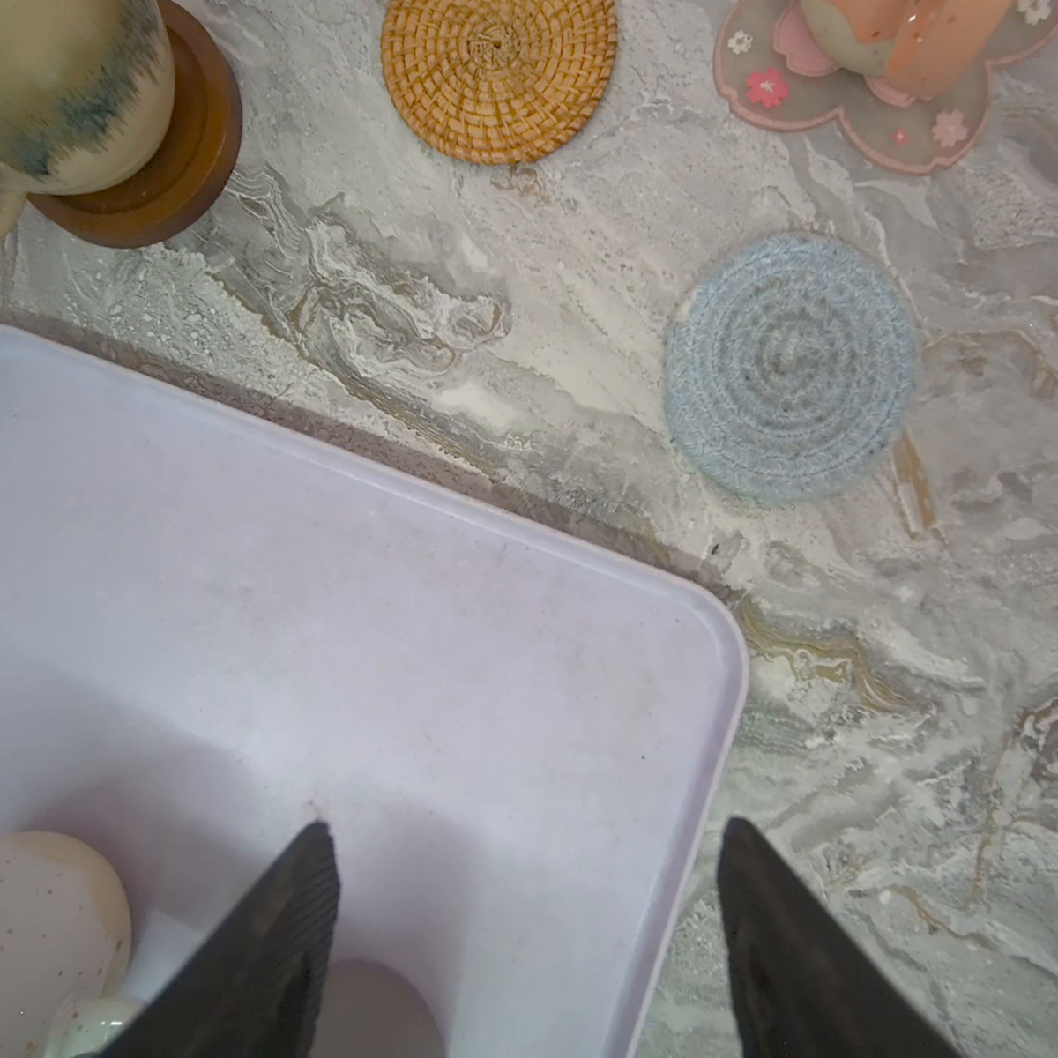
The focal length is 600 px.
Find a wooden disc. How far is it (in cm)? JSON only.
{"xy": [193, 156], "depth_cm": 26.9}
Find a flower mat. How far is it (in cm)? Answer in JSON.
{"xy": [854, 121], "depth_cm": 26.3}
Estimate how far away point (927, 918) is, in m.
0.242
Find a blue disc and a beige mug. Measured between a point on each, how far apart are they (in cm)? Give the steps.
Blue disc: pixel (793, 368), depth ~ 25.3 cm
Beige mug: pixel (39, 81), depth ~ 19.8 cm
Difference across the image ~ 28.7 cm
Depth difference = 25.3 - 19.8 = 5.5 cm
Total distance = sqrt(difference across the image**2 + depth difference**2) = sqrt(28.7**2 + 5.5**2) = 29.2 cm
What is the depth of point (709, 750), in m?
0.244
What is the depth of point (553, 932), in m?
0.247
